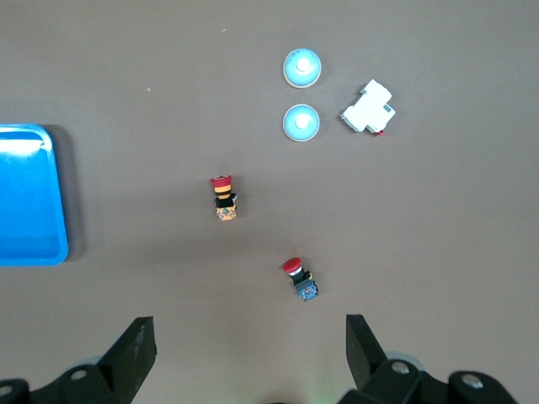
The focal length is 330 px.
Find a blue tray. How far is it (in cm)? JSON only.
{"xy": [32, 226], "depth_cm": 63.4}
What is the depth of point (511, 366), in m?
0.654
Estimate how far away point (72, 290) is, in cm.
66.1
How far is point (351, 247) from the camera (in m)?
0.619
